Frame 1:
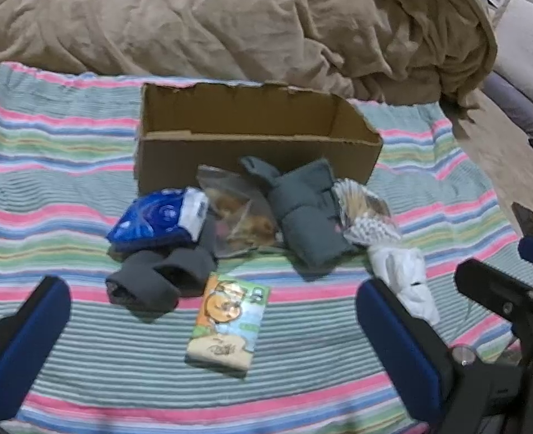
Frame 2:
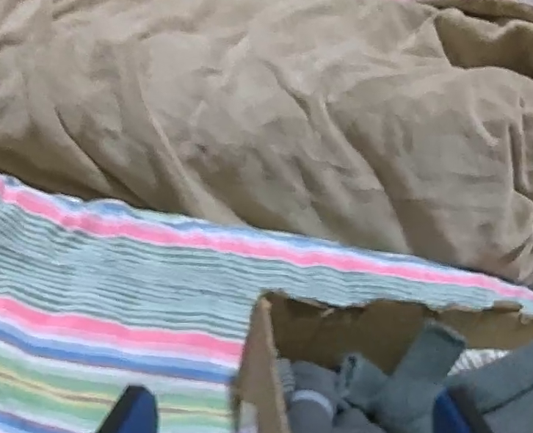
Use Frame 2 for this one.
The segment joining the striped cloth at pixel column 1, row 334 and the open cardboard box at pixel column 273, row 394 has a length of sixteen centimetres.
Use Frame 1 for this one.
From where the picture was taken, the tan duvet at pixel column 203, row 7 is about forty-eight centimetres away.
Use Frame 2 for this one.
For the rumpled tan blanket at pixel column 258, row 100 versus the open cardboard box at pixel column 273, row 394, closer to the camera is the open cardboard box.
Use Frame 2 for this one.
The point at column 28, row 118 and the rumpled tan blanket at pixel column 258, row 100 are twenty centimetres apart.
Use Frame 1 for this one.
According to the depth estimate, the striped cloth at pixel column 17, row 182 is twenty-eight centimetres from the camera.
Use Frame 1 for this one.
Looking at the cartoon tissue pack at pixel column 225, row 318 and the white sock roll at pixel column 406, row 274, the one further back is the white sock roll.
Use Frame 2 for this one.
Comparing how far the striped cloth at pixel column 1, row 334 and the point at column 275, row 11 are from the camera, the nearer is the striped cloth at pixel column 1, row 334.
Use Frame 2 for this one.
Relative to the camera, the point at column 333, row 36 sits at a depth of forty-nine centimetres.
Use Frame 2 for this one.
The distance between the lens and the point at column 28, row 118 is thirty-four centimetres.
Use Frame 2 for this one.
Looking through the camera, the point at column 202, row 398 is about twenty-four centimetres away.
